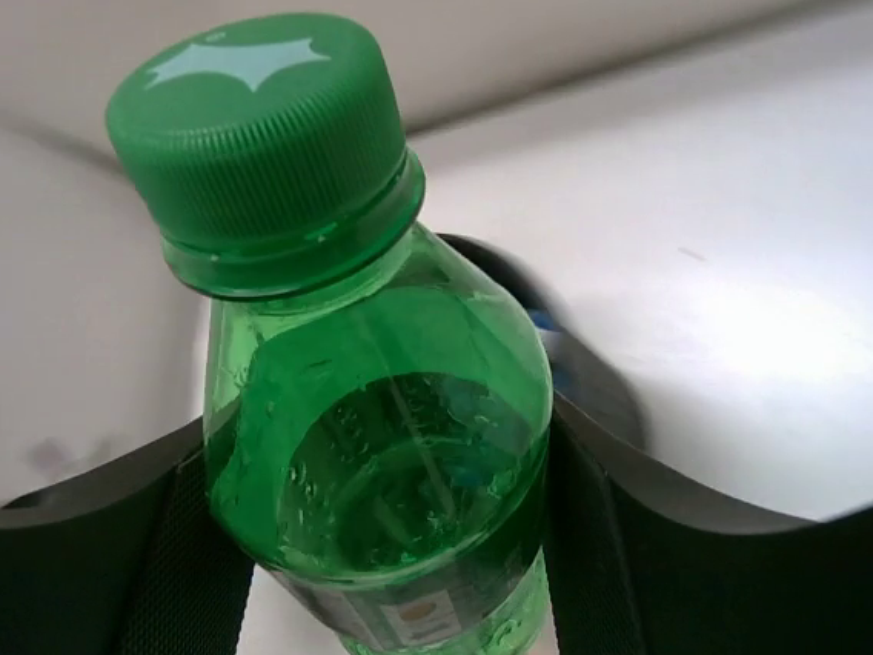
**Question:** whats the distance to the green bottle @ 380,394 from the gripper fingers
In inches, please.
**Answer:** 2.6

